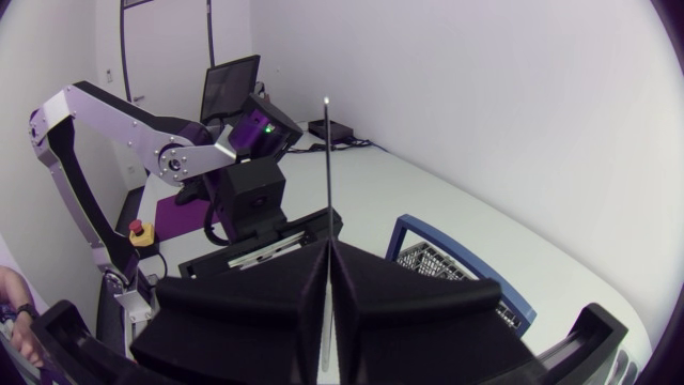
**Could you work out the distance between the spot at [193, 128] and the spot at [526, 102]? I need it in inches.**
About 28.2 inches.

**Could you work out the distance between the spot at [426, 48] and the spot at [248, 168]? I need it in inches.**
About 30.1 inches.

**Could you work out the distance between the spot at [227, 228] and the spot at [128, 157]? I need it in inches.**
About 111.4 inches.

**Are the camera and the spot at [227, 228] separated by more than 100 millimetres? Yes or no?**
Yes.

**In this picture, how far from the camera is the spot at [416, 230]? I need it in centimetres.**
About 26.6 centimetres.

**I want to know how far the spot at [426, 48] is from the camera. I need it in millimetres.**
About 681 millimetres.

